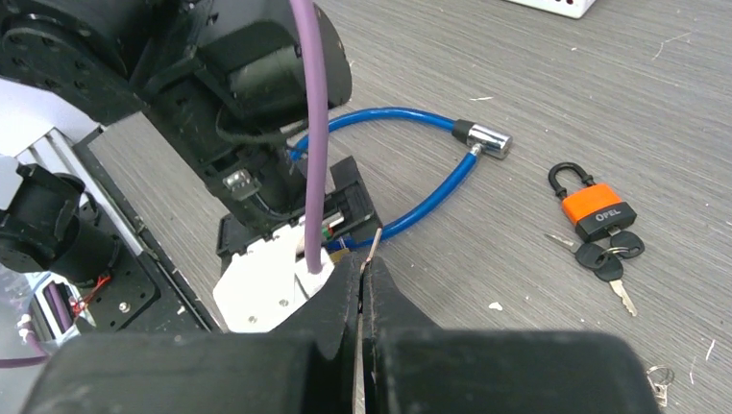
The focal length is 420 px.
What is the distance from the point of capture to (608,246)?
13.87 inches

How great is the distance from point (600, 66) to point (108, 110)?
47.2 cm

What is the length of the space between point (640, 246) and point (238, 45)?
0.331 m

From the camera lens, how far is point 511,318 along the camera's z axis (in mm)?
345

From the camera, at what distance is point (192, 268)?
0.454m

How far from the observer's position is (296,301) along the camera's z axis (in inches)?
8.80

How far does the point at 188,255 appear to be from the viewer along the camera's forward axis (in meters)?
0.465

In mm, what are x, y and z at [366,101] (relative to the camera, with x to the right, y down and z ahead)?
(1, -131, 518)

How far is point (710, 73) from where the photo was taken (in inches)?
16.42

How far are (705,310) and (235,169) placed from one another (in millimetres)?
360

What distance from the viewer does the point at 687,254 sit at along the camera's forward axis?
13.25 inches

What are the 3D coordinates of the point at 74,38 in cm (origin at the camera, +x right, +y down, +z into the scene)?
(-12.3, -7.1, 17.6)

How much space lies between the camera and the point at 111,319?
1.430 ft

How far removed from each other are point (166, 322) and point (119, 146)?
12.04 inches

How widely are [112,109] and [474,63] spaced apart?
411 mm

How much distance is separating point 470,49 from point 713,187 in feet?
0.973

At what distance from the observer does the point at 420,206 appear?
0.409 metres

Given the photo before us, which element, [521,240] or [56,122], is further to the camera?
[56,122]

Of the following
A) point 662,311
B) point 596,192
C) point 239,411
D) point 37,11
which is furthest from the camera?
point 596,192

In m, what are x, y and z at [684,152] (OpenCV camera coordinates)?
(0.296, -0.051, 0.381)

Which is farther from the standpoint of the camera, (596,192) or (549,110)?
(549,110)

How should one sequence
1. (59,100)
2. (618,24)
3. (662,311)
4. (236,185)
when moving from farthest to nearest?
(59,100)
(618,24)
(662,311)
(236,185)

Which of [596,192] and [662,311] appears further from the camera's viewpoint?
[596,192]
